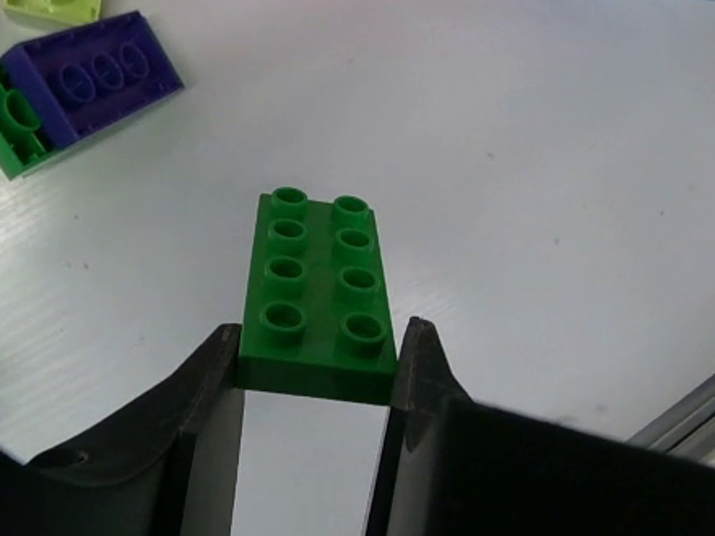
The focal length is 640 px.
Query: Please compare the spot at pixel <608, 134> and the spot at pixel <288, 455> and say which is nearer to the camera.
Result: the spot at pixel <288, 455>
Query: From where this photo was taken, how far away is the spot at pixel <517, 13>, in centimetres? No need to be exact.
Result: about 32 cm
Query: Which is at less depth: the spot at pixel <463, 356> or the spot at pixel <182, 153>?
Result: the spot at pixel <182, 153>
